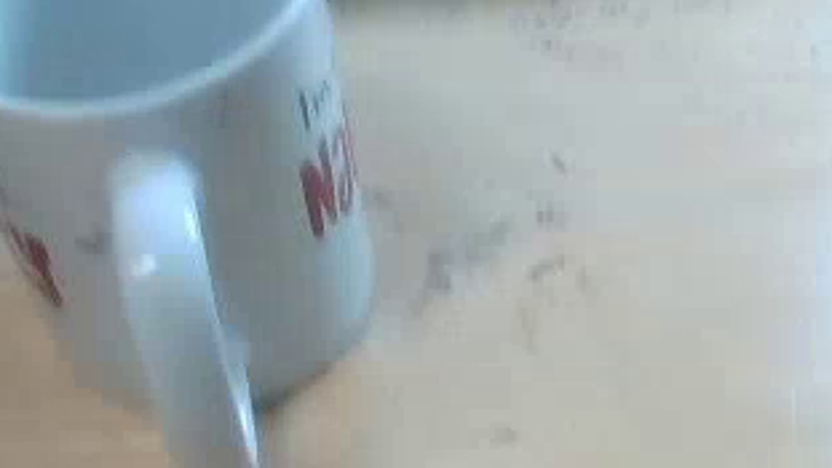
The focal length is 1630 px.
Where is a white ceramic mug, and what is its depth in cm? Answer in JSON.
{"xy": [148, 132], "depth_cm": 30.7}
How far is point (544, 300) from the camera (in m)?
0.391
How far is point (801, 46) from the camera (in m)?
0.436
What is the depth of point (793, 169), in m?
0.408
